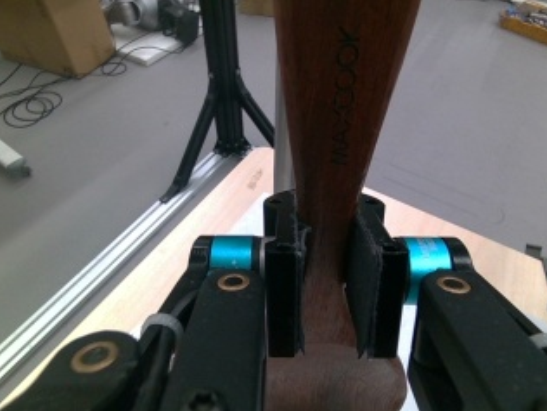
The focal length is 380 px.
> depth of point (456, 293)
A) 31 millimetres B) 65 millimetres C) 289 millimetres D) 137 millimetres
B
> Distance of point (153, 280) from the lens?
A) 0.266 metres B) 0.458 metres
B
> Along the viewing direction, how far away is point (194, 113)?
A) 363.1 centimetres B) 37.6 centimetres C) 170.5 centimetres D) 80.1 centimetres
C
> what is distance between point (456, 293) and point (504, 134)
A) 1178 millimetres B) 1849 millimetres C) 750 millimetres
B
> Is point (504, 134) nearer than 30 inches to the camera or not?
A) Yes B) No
B
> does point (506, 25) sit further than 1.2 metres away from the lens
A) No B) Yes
B
